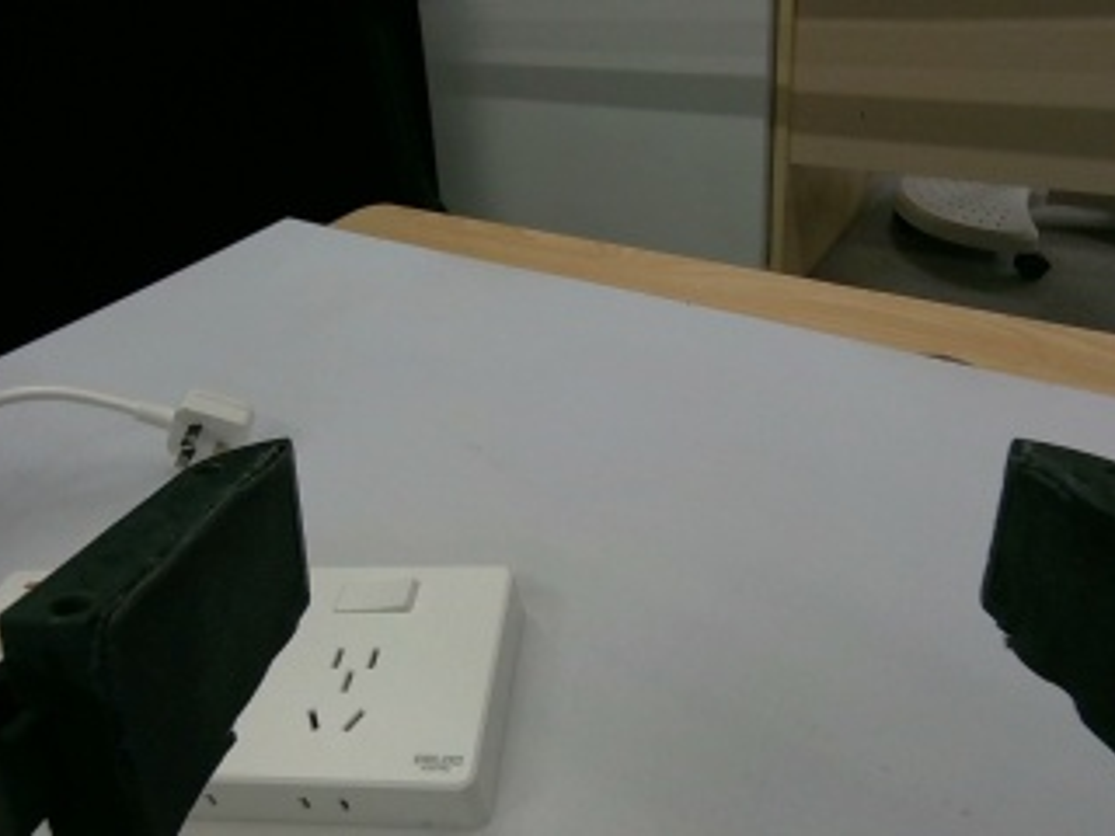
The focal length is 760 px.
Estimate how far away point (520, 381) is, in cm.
42.4
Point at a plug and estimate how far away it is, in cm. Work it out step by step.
Pixel: (214, 416)
Endpoints: (168, 436), (245, 405)
Apparent size = √((245 − 168)² + (436 − 405)²) = 83 px
Physical size ≈ 3.9 cm
Distance = focal length × physical size ÷ apparent size = 760 × 3.9 ÷ 83 = 35.7 cm
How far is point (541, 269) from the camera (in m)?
0.57
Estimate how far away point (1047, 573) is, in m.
0.08
